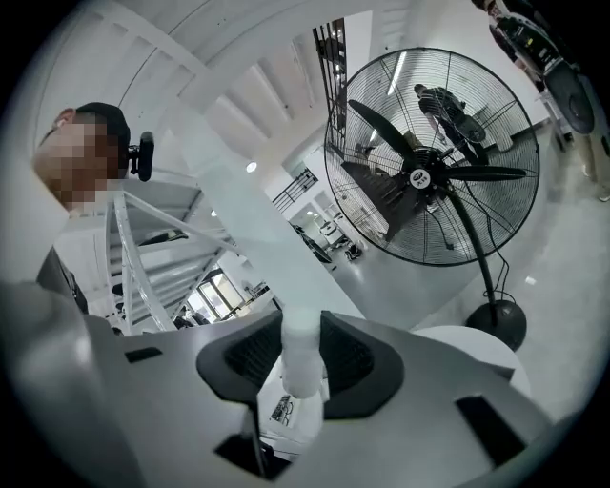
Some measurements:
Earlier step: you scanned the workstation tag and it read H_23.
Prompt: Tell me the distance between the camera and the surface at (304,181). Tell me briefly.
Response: 601.2 cm or so.

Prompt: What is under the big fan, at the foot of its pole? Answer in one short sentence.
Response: A round black base is under the fan.

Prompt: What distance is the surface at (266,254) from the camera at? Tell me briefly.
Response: Depth: 65.3 cm.

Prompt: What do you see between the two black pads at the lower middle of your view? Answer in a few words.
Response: a pale, rounded white piece

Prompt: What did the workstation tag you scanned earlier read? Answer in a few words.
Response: H_23

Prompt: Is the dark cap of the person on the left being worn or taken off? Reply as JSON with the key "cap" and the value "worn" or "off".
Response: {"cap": "worn"}

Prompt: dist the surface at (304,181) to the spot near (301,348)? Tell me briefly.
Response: The distance is about 647.4 cm.

